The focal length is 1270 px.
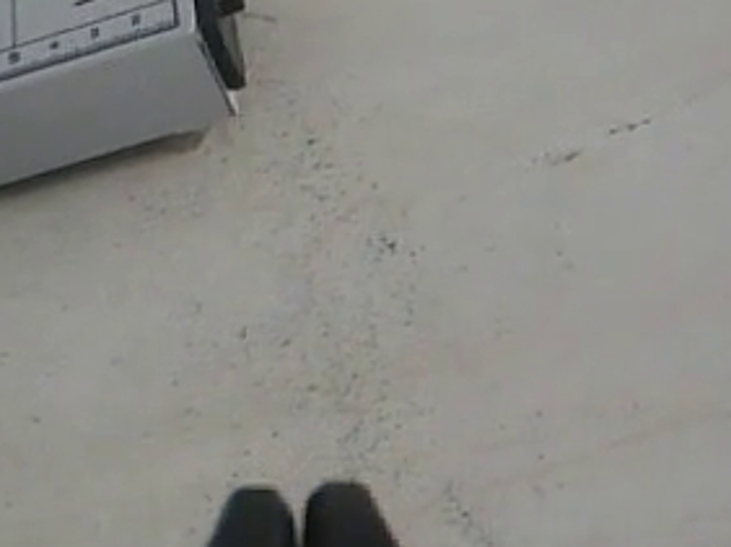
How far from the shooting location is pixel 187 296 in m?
0.290

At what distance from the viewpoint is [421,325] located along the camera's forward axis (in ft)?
0.890

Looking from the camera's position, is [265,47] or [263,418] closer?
[263,418]

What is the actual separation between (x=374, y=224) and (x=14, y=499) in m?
0.099

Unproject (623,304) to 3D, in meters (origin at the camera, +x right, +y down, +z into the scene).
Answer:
(0.052, 0.006, 0.263)

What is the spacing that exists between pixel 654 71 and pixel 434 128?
0.168 ft

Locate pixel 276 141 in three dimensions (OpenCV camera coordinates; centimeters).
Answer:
(-2.2, -3.2, 30.8)

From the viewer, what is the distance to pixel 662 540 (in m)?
0.236

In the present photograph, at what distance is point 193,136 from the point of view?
31.6 cm

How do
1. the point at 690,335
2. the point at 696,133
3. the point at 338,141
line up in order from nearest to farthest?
the point at 690,335
the point at 696,133
the point at 338,141

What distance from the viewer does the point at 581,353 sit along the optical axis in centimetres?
25.9

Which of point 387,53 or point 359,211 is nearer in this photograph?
point 359,211

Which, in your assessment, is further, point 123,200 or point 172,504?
point 123,200

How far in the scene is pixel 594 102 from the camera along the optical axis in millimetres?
292

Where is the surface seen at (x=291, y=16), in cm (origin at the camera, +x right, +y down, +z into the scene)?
(-1.9, -6.7, 33.0)

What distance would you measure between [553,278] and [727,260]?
35mm

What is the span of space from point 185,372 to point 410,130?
3.05 inches

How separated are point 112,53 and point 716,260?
0.138 metres

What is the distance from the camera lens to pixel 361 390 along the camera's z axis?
266 mm

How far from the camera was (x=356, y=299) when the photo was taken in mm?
279

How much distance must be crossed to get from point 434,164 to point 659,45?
59mm

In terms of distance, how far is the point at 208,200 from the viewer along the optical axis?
0.995 feet

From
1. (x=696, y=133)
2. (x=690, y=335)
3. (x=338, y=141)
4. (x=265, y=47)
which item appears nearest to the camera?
(x=690, y=335)
